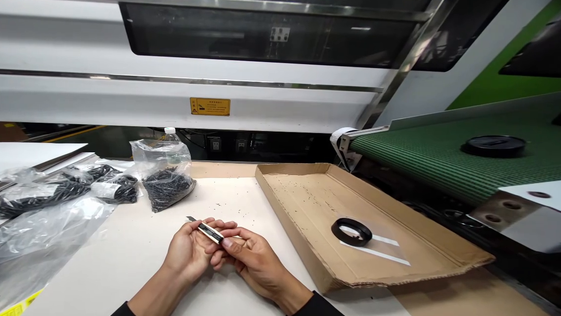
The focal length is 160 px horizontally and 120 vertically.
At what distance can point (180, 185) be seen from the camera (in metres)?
0.37

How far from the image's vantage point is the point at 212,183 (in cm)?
50.7

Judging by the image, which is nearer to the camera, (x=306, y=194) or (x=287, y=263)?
(x=287, y=263)

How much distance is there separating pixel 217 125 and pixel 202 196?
382 mm

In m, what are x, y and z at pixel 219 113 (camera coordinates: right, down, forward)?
(-0.231, -0.232, 0.573)

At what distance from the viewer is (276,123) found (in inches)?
25.87

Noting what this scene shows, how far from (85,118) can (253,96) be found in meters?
0.70

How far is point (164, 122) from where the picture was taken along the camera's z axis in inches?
21.70

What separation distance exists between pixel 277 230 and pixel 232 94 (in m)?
0.57

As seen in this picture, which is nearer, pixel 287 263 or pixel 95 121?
pixel 287 263

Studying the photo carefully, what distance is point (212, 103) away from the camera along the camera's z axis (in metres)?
0.54

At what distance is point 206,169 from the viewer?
1.931 ft

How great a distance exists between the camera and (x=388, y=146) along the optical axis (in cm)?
48.9

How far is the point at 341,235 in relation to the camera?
16.20 inches

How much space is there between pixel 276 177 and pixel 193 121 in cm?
44.3

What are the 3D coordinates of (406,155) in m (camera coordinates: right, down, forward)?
(0.270, -0.007, 0.445)

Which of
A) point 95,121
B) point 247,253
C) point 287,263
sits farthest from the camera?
point 95,121

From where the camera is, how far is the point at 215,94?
1.691ft

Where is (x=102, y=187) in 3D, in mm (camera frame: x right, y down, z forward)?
(-479, 108, 307)

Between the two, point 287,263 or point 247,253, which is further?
point 287,263

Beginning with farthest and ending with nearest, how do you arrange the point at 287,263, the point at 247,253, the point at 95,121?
the point at 95,121, the point at 287,263, the point at 247,253

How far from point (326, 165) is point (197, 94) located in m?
0.61

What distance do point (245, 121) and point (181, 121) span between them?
0.26 metres
